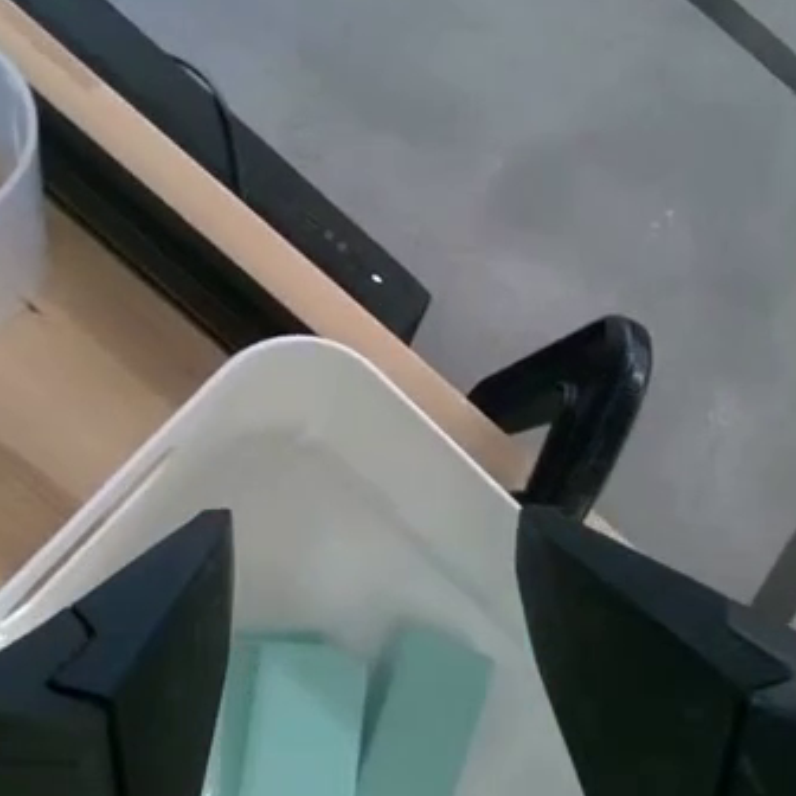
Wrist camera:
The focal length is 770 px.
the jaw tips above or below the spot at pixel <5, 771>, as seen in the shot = above
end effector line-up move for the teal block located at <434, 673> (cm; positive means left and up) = -2.7, -10.4
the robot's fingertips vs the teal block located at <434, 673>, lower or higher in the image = higher
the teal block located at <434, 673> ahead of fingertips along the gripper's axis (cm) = 9.6
